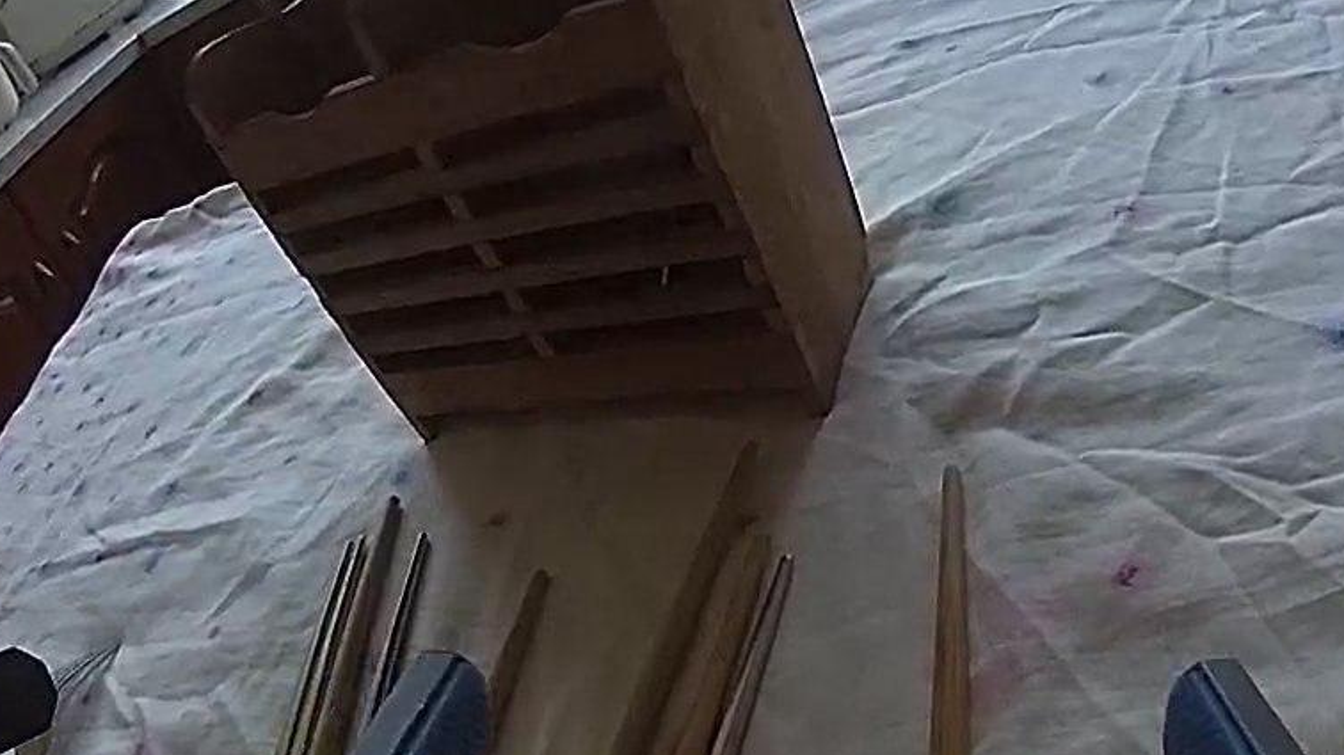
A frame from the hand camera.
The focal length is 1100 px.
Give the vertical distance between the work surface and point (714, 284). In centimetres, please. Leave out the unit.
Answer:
4.0
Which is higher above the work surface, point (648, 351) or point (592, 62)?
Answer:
point (592, 62)
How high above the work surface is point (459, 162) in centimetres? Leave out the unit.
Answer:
8.7
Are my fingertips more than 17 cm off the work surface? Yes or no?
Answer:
No
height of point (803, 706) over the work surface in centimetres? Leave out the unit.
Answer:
0.0
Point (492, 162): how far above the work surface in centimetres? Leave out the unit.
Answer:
8.5
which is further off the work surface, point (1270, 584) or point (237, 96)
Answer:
point (237, 96)
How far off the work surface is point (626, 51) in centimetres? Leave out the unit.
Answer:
10.3
